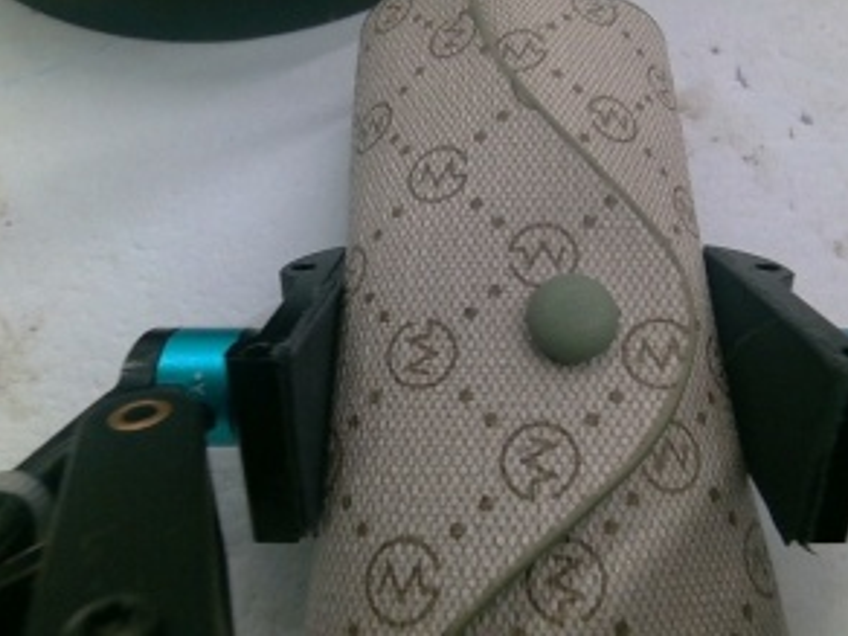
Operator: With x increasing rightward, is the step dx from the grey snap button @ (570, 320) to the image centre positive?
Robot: no
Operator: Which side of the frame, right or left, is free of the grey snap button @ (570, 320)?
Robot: left
